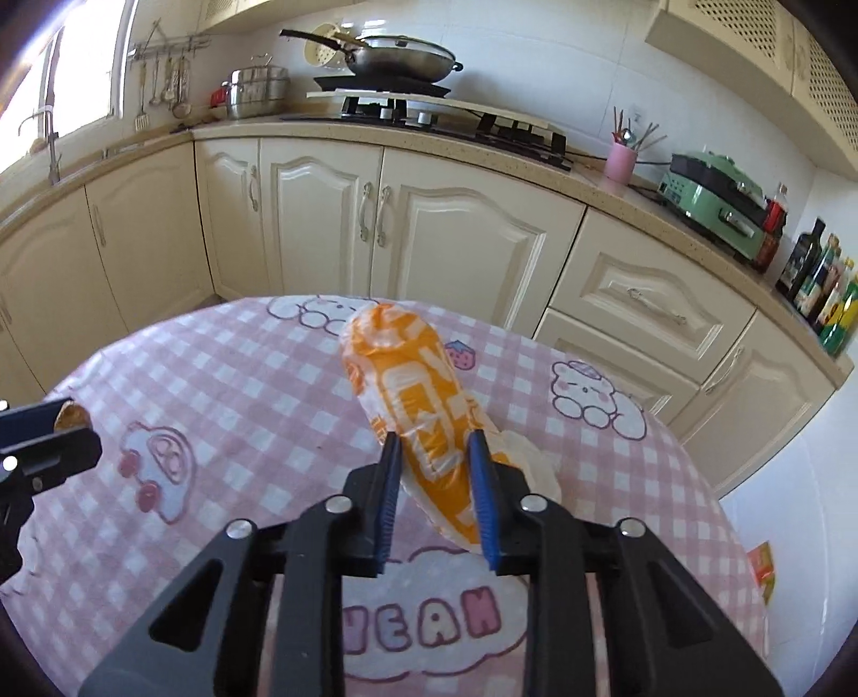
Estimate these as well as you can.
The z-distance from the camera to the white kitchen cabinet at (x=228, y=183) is 79.3 centimetres.
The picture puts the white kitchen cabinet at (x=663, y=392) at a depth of 60.9 centimetres.
